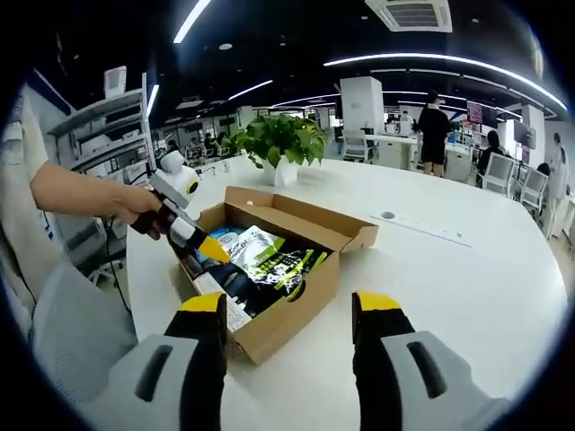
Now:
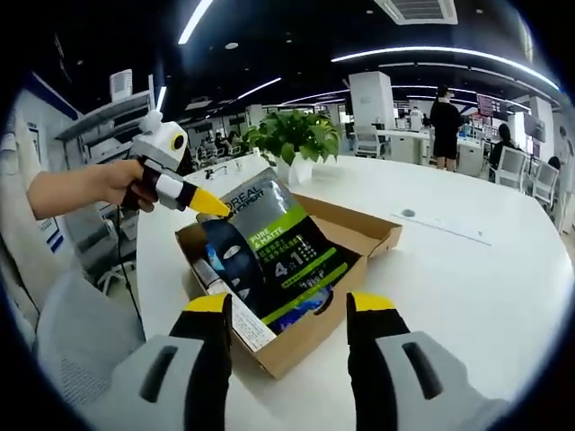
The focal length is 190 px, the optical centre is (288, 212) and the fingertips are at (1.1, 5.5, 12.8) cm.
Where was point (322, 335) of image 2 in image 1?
[298, 323]
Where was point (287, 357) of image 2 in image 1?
[265, 343]
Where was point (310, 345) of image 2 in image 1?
[287, 332]
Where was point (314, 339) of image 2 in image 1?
[291, 327]
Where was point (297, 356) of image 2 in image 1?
[276, 343]
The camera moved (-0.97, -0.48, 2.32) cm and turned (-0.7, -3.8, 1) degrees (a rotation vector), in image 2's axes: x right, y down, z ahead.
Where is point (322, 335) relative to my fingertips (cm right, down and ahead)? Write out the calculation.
Match in image 1: (298, 323)
Lens distortion: too large to triangulate
Depth by eye ≈ 17.6 cm
Right of the camera ≈ 3.8 cm
Down from the camera ≈ 13.7 cm
Offset = (right, down, depth) - fingertips = (3.8, 13.7, 17.6) - (1.1, 5.5, 12.8) = (2.7, 8.2, 4.8) cm
Between the fingers? no
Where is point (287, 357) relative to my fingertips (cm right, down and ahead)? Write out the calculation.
Match in image 1: (265, 343)
Lens distortion: too large to triangulate
Depth by eye ≈ 13.9 cm
Right of the camera ≈ 0.0 cm
Down from the camera ≈ 13.6 cm
Offset = (right, down, depth) - fingertips = (0.0, 13.6, 13.9) - (1.1, 5.5, 12.8) = (-1.1, 8.1, 1.1) cm
Between the fingers? no
